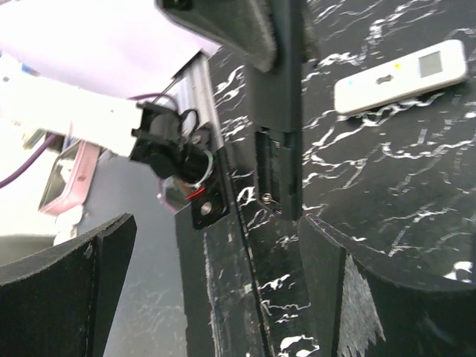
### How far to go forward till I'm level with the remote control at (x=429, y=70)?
About 0.215 meters.

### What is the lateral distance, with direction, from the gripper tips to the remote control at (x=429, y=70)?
0.215 meters right.

